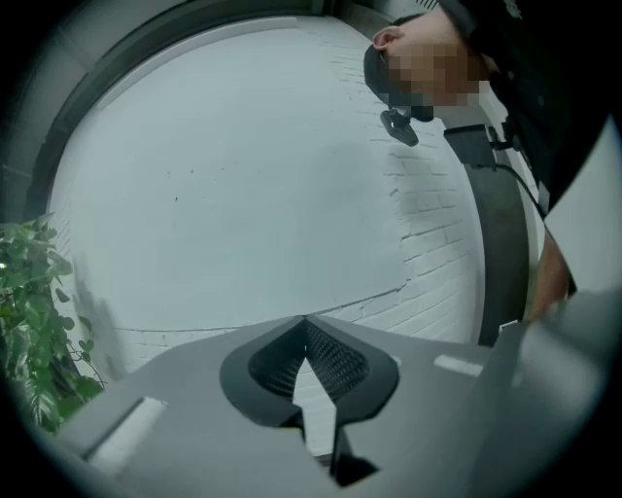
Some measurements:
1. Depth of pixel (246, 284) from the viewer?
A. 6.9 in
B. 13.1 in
B. 13.1 in
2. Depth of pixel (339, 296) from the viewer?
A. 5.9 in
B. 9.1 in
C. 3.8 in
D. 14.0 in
D. 14.0 in
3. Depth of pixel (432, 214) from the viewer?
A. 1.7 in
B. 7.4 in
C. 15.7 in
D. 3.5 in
C. 15.7 in
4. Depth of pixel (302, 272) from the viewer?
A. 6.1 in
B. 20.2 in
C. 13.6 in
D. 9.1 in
C. 13.6 in
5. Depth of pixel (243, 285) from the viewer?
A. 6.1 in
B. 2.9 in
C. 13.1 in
C. 13.1 in
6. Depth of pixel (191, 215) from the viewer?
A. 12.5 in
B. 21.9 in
A. 12.5 in
